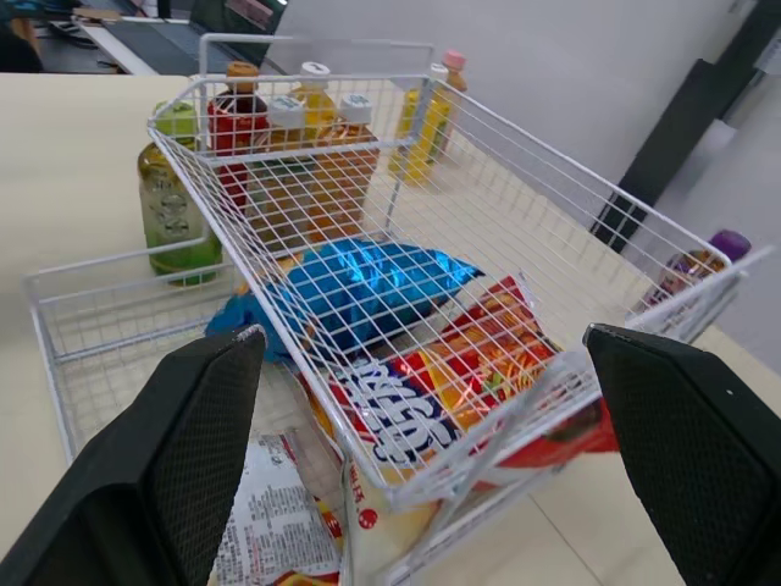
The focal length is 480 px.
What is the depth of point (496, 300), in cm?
34.7
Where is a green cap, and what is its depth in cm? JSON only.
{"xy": [177, 122], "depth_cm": 29.0}
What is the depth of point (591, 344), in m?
0.104
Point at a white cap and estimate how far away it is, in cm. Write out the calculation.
Pixel: (354, 106)
Opposite edges: (339, 108), (371, 108)
Apparent span = 371 − 339 = 32 px
Real span ≈ 2.8 cm
Distance = focal length × real span / apparent span = 480 × 2.8 / 32 = 42.0 cm
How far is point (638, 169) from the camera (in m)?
0.783
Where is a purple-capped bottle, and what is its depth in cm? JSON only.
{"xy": [730, 241], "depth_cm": 40.6}
